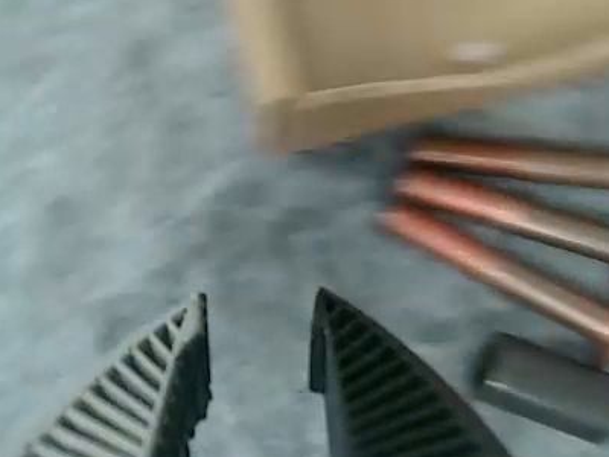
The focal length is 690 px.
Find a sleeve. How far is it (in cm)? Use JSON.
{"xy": [550, 389], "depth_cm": 16.4}
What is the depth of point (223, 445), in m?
0.17
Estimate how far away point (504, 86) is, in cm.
14.6
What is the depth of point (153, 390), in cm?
10.3
